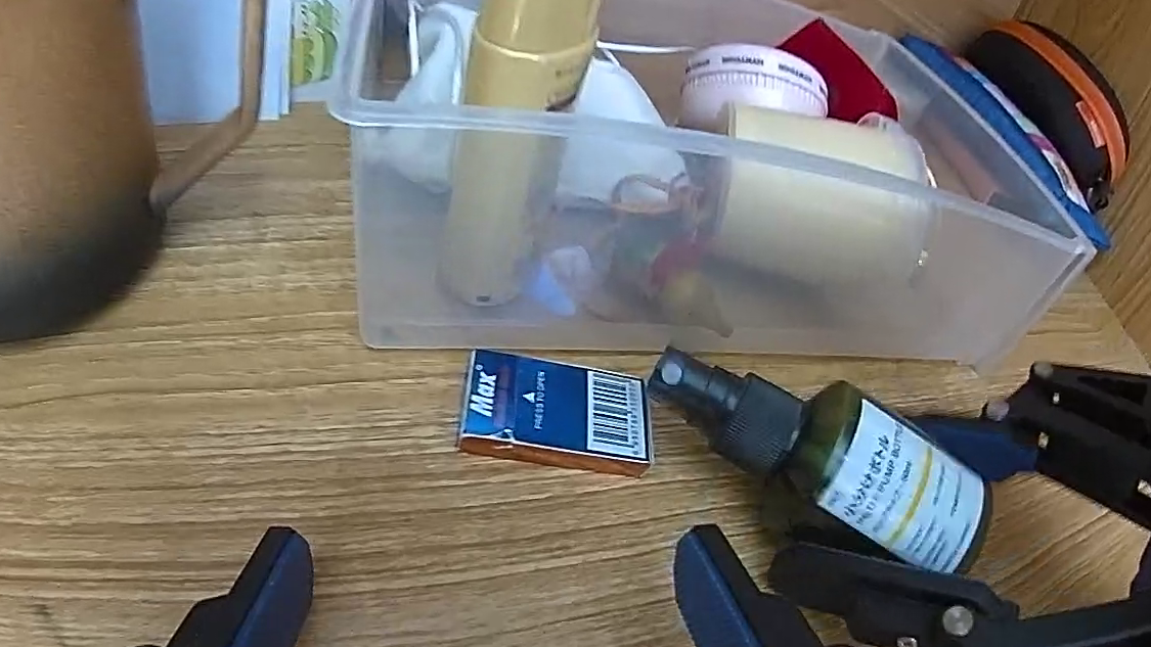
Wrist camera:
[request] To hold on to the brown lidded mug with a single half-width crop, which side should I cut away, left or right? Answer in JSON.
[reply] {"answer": "right"}
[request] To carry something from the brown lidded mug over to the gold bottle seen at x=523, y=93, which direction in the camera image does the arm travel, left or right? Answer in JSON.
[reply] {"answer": "right"}
